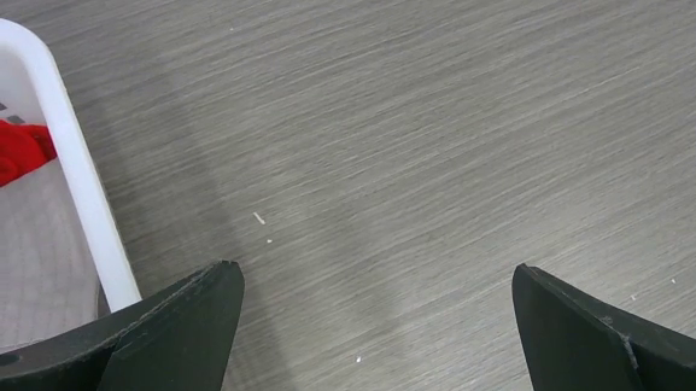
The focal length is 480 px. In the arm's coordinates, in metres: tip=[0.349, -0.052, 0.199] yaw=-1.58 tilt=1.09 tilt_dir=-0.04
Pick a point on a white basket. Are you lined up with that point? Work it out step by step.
White basket: at (50, 100)
Going straight down, the gripper lands at: (364, 297)
Gap right in the picture ~ -0.156 m
Gap up in the picture ~ 0.088 m
Picture right, in the arm's axes = (cos(yaw), sin(yaw)) = (cos(-1.58), sin(-1.58)) = (-0.009, -1.000)
Picture up, in the arm's axes = (-sin(yaw), cos(yaw)) = (1.000, -0.009)
Move = gap right * picture right + gap up * picture up = -0.156 * (-0.009, -1.000) + 0.088 * (1.000, -0.009) = (0.089, 0.155) m
Goal = tip + move = (0.349, -0.052) + (0.089, 0.155) = (0.438, 0.103) m
Length of the move = sqrt(0.089**2 + 0.155**2) = 0.179 m
Lined up (within 0.02 m)? 0.179 >= 0.02, so no
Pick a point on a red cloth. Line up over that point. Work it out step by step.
Red cloth: at (28, 149)
Going straight down, the gripper lands at: (364, 297)
Gap right in the picture ~ -0.204 m
Gap up in the picture ~ 0.084 m
Picture right, in the arm's axes = (cos(yaw), sin(yaw)) = (cos(-1.58), sin(-1.58)) = (-0.009, -1.000)
Picture up, in the arm's axes = (-sin(yaw), cos(yaw)) = (1.000, -0.009)
Move = gap right * picture right + gap up * picture up = -0.204 * (-0.009, -1.000) + 0.084 * (1.000, -0.009) = (0.086, 0.203) m
Goal = tip + move = (0.349, -0.052) + (0.086, 0.203) = (0.435, 0.151) m
Length of the move = sqrt(0.086**2 + 0.203**2) = 0.220 m
Lined up to begin with (within 0.02 m)? 0.220 >= 0.02, so no
